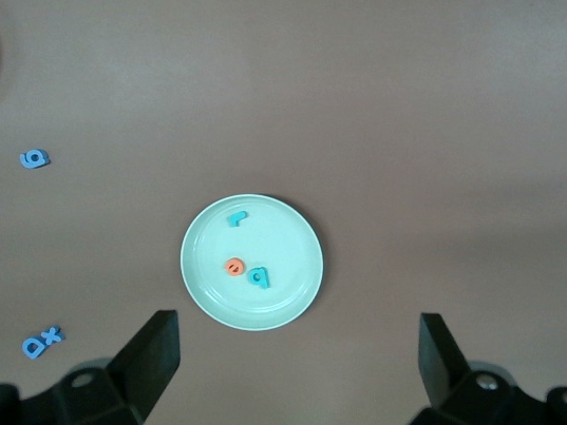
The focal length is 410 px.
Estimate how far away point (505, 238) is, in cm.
57.7
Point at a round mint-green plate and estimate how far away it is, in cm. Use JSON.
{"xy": [275, 239], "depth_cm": 57.8}
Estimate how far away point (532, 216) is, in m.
0.571
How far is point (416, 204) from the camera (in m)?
0.572
